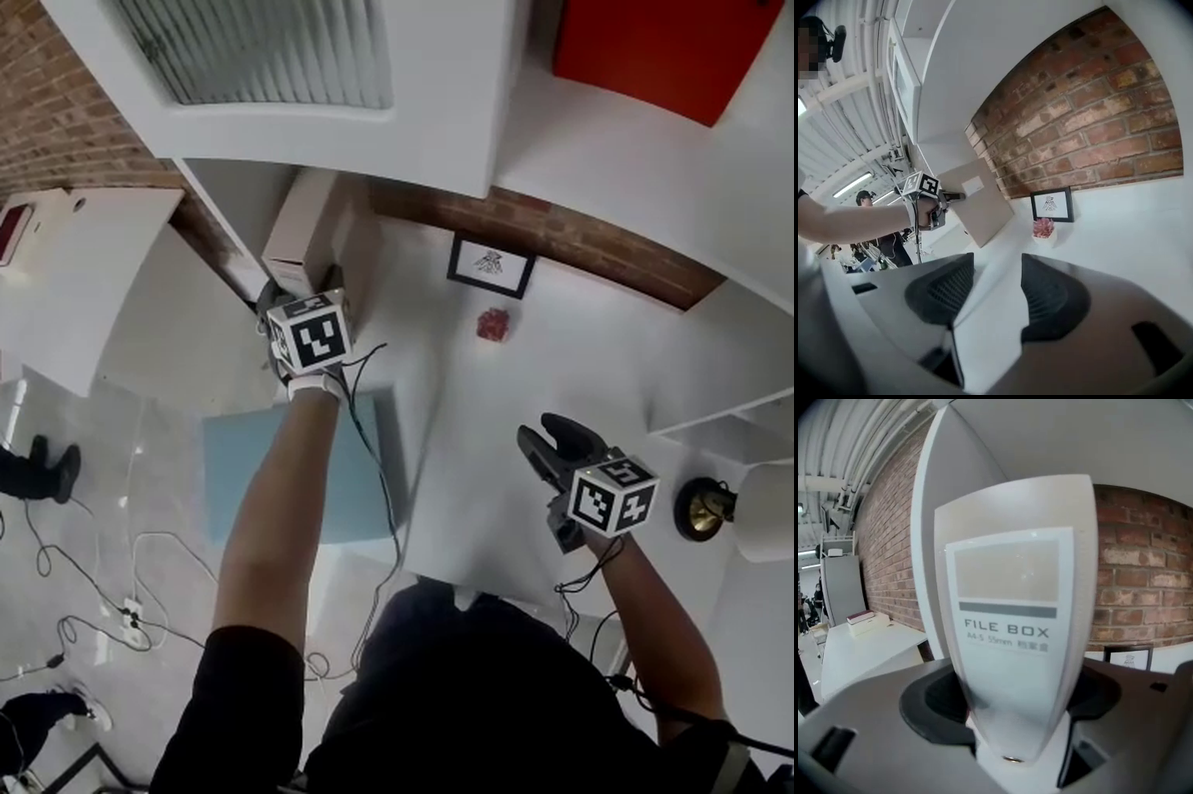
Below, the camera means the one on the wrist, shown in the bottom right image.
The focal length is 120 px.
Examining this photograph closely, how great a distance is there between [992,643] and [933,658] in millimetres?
869

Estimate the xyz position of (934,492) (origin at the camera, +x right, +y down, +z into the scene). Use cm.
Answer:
(-5.0, -7.9, 7.4)

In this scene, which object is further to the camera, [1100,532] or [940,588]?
[1100,532]

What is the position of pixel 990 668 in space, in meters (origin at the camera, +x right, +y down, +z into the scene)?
(-0.004, 0.043, 0.067)

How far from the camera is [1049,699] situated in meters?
0.059

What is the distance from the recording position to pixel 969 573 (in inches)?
2.35

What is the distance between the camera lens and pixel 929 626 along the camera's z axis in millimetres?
87

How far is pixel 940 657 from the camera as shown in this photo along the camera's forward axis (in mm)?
98

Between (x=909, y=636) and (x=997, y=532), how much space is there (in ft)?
2.736

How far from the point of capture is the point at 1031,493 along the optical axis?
4.2cm

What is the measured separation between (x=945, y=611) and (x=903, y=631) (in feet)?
2.895

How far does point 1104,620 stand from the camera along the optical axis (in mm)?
270

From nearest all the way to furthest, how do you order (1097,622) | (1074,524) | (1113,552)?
(1074,524) < (1113,552) < (1097,622)

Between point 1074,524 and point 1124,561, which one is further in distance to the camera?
point 1124,561

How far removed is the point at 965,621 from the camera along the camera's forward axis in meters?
0.065

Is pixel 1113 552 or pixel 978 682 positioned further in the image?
pixel 1113 552

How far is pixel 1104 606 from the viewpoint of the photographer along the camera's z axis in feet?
0.867

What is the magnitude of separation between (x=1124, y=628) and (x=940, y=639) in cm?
45.6

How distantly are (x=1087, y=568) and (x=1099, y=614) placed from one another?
0.355 meters

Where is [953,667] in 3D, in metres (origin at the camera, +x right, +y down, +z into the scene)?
(-0.033, 0.053, 0.084)

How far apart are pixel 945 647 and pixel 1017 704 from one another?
70 mm

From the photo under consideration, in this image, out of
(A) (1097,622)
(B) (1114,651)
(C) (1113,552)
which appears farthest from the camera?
(A) (1097,622)

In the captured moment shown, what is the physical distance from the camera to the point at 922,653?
773 millimetres
